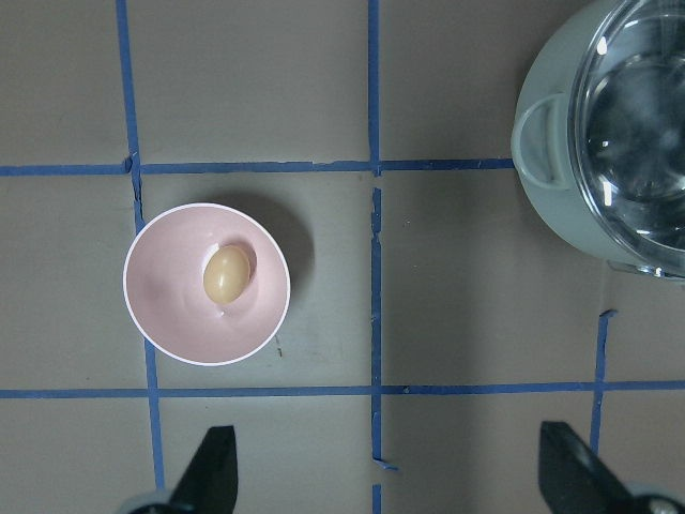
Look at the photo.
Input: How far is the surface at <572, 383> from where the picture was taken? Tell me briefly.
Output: About 52.9 cm from the camera.
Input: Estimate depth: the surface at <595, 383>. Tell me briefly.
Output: Roughly 52.9 cm.
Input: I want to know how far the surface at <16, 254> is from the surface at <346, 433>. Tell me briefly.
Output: About 38.9 cm.
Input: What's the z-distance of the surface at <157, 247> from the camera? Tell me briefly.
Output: Depth: 47.4 cm.
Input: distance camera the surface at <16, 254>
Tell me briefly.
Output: Roughly 50.2 cm.
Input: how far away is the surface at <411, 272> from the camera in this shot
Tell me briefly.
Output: The camera is 50.8 cm from the surface at <411, 272>.
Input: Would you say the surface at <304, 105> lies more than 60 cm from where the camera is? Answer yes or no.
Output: No
